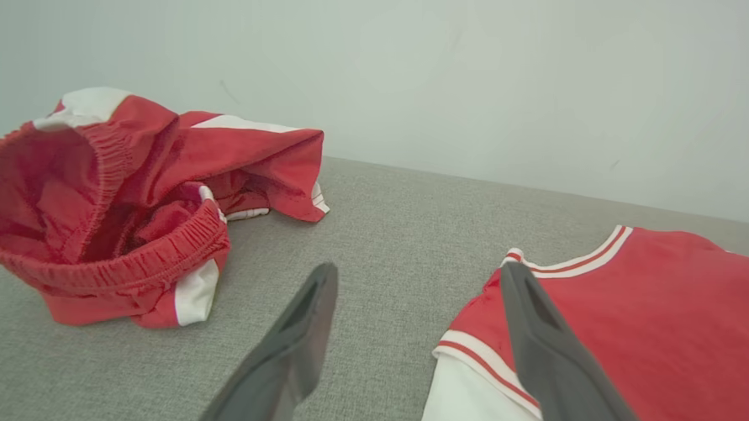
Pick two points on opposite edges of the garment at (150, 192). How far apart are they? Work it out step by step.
Real span: about 12.2 cm
Opposite edges: (125, 316), (167, 109)
Span in the image = sqrt((167 - 125)^2 + (316 - 109)^2) = 211 px
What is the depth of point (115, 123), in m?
0.205
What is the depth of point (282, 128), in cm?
30.4
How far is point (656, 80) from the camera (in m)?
0.529
